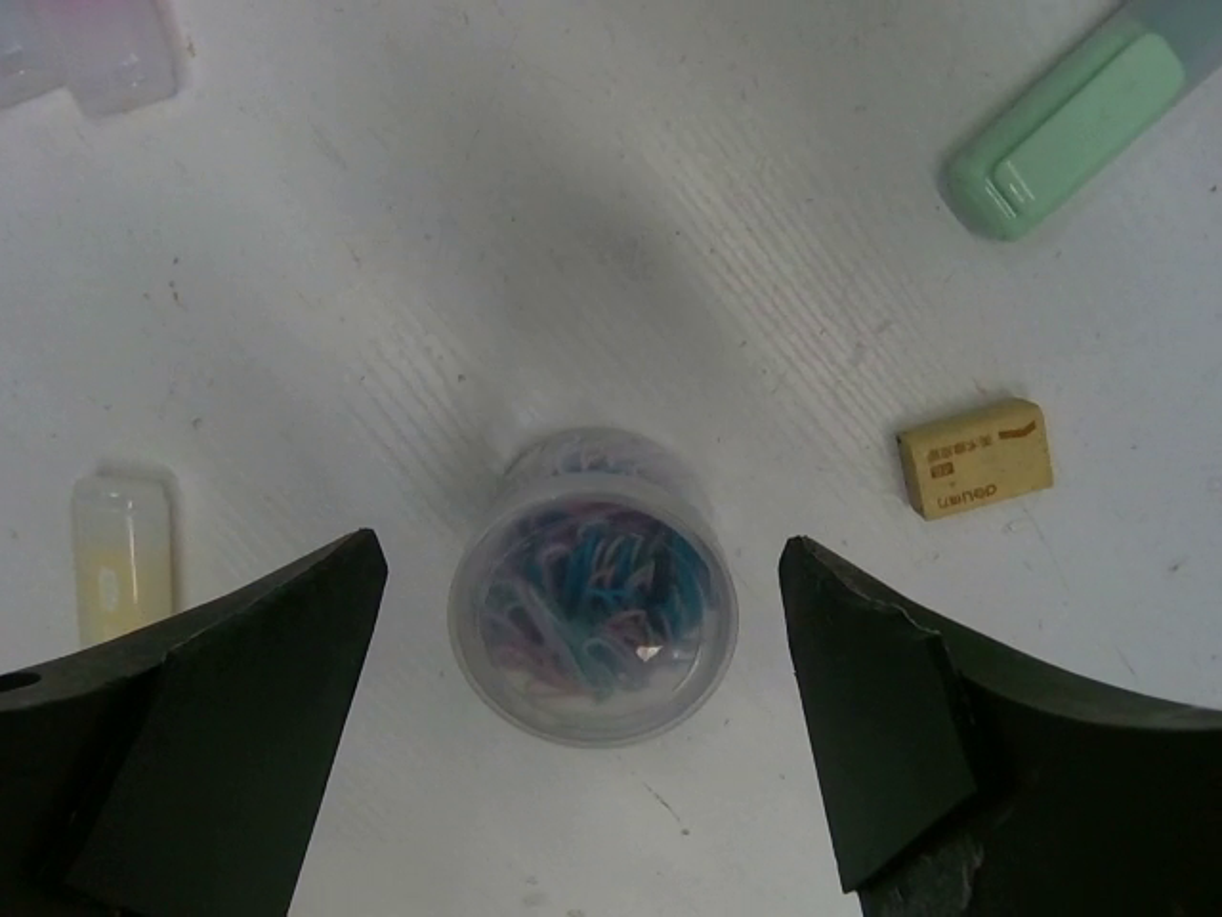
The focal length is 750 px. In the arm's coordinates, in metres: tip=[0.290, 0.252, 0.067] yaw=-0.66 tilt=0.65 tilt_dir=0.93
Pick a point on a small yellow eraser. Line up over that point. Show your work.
Small yellow eraser: at (986, 457)
Spot straight below the gripper: (581, 546)
Error right in the picture: about 0.096 m
Error up in the picture: about 0.013 m
Picture right, in the arm's axes = (cos(yaw), sin(yaw)) = (cos(-0.66), sin(-0.66)) = (0.790, -0.613)
Picture up, in the arm's axes = (-sin(yaw), cos(yaw)) = (0.613, 0.790)
Move = error right * picture right + error up * picture up = 0.096 * (0.790, -0.613) + 0.013 * (0.613, 0.790) = (0.084, -0.049) m
Goal = tip + move = (0.290, 0.252) + (0.084, -0.049) = (0.374, 0.203) m
Distance to move = sqrt(0.084^2 + (-0.049)^2) = 0.097 m
Lined up to begin with (within 0.02 m)? 0.097 >= 0.02, so no
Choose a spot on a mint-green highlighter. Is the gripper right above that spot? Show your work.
Mint-green highlighter: at (1156, 48)
Spot straight below the gripper: (581, 546)
Error right in the picture: about 0.117 m
Error up in the picture: about 0.101 m
Picture right, in the arm's axes = (cos(yaw), sin(yaw)) = (cos(-0.66), sin(-0.66)) = (0.790, -0.613)
Picture up, in the arm's axes = (-sin(yaw), cos(yaw)) = (0.613, 0.790)
Move = error right * picture right + error up * picture up = 0.117 * (0.790, -0.613) + 0.101 * (0.613, 0.790) = (0.154, 0.008) m
Goal = tip + move = (0.290, 0.252) + (0.154, 0.008) = (0.444, 0.260) m
Distance to move = sqrt(0.154^2 + 0.008^2) = 0.154 m
Lined up (within 0.02 m)? 0.154 >= 0.02, so no
